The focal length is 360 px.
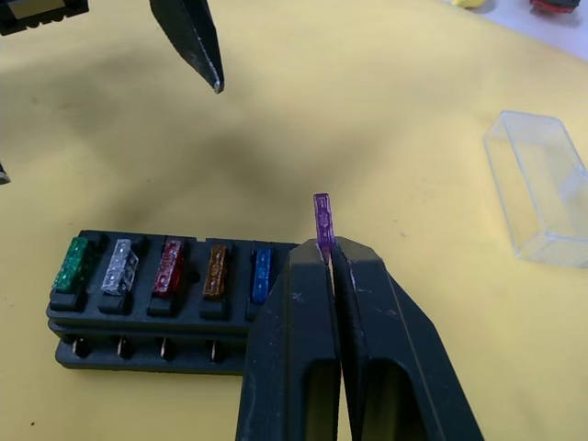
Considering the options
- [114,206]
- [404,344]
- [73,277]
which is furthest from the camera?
[114,206]

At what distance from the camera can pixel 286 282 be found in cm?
7.4

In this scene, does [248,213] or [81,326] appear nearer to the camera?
[81,326]

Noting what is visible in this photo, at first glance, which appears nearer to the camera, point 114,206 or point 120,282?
point 120,282

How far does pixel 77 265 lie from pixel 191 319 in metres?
0.043

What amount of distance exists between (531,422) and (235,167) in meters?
0.182

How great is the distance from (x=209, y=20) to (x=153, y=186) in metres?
0.094

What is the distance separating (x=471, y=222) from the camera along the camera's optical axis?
0.204m

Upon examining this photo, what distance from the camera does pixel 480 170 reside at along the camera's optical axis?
0.230 m

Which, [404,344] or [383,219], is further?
[383,219]

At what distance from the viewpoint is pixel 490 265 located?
0.189 metres

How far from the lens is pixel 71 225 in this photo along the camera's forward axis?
0.174m

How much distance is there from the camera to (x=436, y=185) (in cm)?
21.8

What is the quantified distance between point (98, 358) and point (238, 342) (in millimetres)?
51

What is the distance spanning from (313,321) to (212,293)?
6.8 cm

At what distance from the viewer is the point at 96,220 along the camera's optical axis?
0.579 feet

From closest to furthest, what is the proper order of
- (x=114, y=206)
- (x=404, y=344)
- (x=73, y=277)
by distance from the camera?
(x=404, y=344)
(x=73, y=277)
(x=114, y=206)

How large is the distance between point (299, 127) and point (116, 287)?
6.08 inches

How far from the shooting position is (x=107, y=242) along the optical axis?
13.6 cm

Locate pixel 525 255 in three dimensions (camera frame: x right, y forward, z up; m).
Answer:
(0.123, 0.191, -0.021)

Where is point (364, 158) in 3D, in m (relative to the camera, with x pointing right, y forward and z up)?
(0.044, 0.225, 0.036)

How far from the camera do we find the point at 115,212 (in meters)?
0.180

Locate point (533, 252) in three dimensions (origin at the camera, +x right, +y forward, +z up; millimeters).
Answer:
(126, 188, -19)
